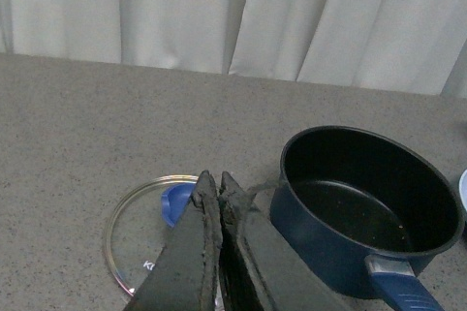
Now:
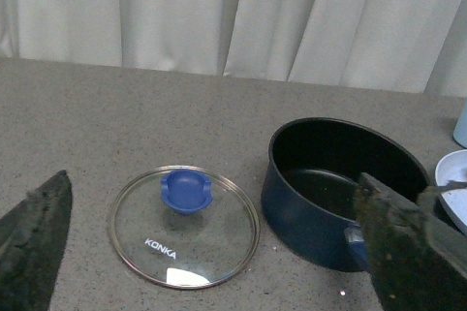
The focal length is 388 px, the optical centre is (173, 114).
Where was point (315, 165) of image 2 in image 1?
[328, 176]
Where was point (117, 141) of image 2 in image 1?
[115, 147]
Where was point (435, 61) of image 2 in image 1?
[455, 62]
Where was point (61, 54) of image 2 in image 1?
[57, 50]
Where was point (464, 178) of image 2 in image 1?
out of view
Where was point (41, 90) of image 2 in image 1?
[35, 89]
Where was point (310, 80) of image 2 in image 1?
[320, 81]
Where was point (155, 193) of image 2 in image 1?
[155, 206]
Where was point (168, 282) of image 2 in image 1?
hidden
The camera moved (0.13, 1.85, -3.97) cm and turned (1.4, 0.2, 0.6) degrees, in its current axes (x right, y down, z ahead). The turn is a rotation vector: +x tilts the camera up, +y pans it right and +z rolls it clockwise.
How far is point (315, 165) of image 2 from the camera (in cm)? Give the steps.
In image 1: (328, 176)
Lens distortion: small
Without the rotation = (328, 176) rotated by (-1.4, -0.2, -0.6) degrees = (328, 184)
Shift in y = 184 - 165 = 19 px
Pixels from centre = 184 - 114 = 70 px
Depth = (focal length * move down - pixels from centre * move ahead) / shift = (388 * 1.85 - 70 * (-3.97)) / 19 = (717.8 - (-277.9)) / 19 = 995.7 / 19 = 52.4 cm
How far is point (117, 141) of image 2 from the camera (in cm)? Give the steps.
In image 1: (115, 147)
Lens distortion: small
Without the rotation = (115, 147) rotated by (-1.4, -0.2, -0.6) degrees = (114, 157)
Shift in y = 157 - 141 = 16 px
Pixels from centre = 157 - 114 = 43 px
Depth = (focal length * move down - pixels from centre * move ahead) / shift = (388 * 1.85 - 43 * (-3.97)) / 16 = (717.8 - (-170.71)) / 16 = 888.51 / 16 = 55.5 cm
